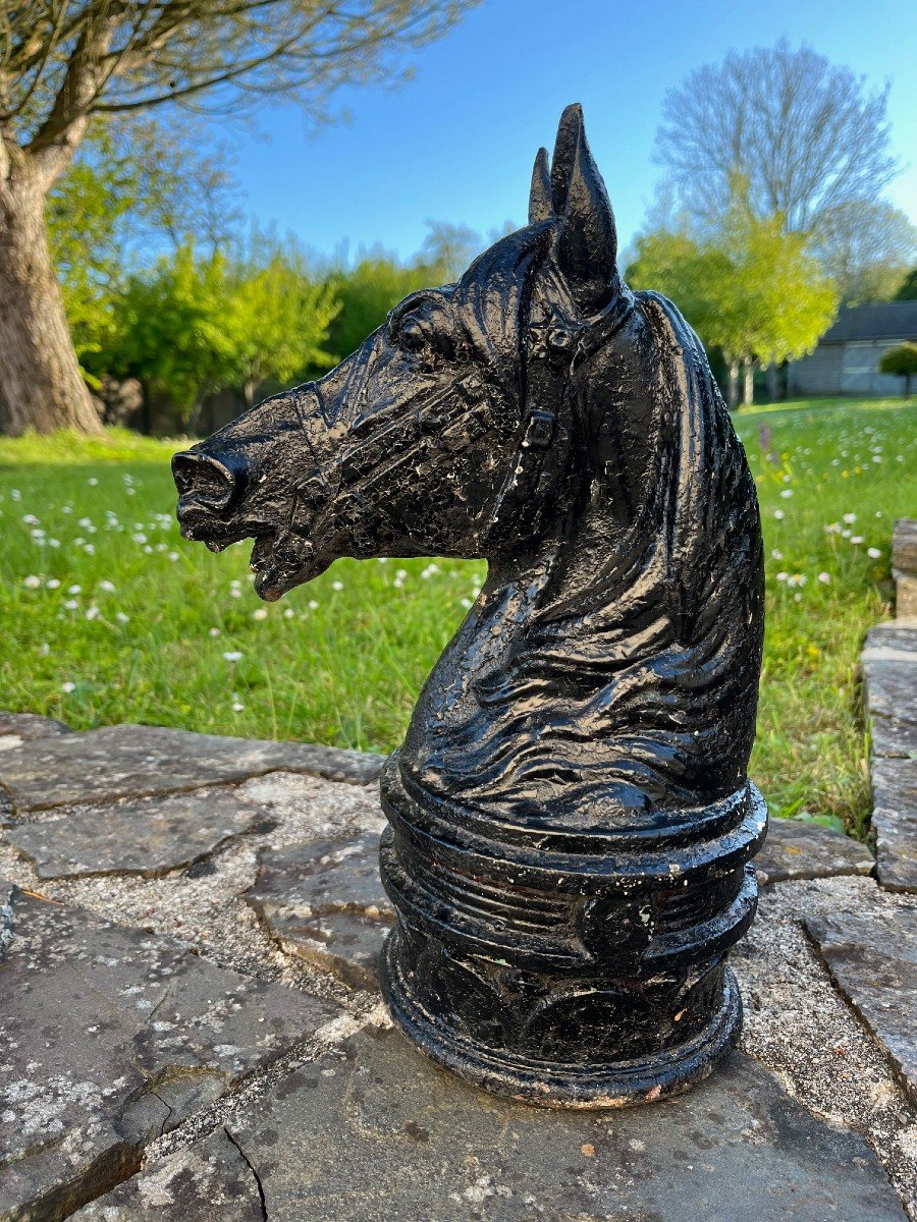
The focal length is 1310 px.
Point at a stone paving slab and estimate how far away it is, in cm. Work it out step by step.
Location: (136, 833)
Opposite edges: (13, 845), (263, 814)
Apparent size = sqrt((263 - 13)**2 + (845 - 814)**2) = 252 px
Real size ~ 13.2 cm
Depth = focal length * real size / apparent size = 1310 * 13.2 / 252 = 68.6 cm
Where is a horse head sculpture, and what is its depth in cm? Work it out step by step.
Location: (548, 656)
Opposite edges: (570, 106), (606, 1104)
Apparent size = sqrt((606 - 570)**2 + (1104 - 106)**2) = 999 px
Real size ~ 33.7 cm
Depth = focal length * real size / apparent size = 1310 * 33.7 / 999 = 44.2 cm
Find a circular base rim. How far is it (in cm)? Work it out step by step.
Location: (558, 1073)
Opposite edges: (397, 1024), (710, 1073)
Apparent size = sqrt((710 - 397)**2 + (1073 - 1024)**2) = 317 px
Real size ~ 11.3 cm
Depth = focal length * real size / apparent size = 1310 * 11.3 / 317 = 46.7 cm
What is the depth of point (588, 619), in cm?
44.4
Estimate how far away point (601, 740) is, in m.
0.44
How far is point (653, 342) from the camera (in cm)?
43.2
